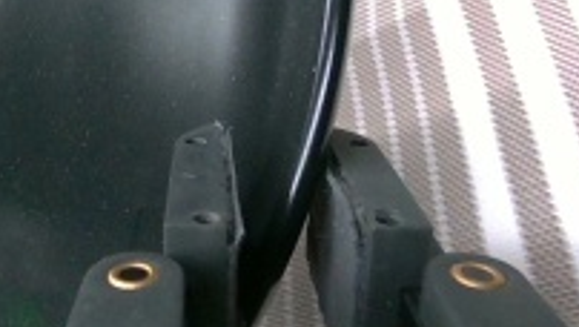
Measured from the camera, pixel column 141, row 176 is 16 centimeters away.
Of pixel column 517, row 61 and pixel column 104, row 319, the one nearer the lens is pixel column 104, row 319.
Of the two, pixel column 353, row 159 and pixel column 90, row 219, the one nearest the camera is pixel column 353, row 159.
